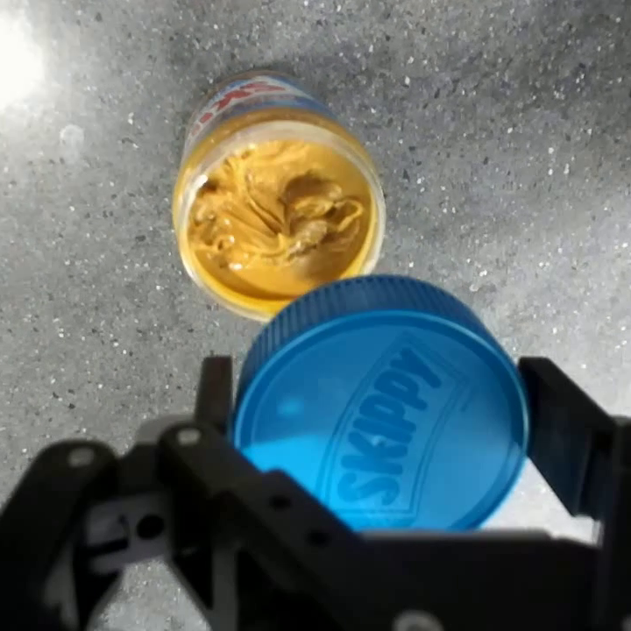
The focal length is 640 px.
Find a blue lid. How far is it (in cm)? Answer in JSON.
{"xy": [382, 408], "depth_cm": 14.7}
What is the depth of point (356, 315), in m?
0.14
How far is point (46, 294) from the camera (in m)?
0.34
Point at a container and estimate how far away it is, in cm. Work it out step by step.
Location: (277, 189)
Edge pixels: (175, 233), (361, 146)
Apparent size = √((361 - 175)² + (233 - 146)²) = 205 px
True size ≈ 6.1 cm
Depth = focal length · true size / apparent size = 640 · 6.1 / 205 = 19.0 cm
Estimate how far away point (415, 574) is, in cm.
8.5
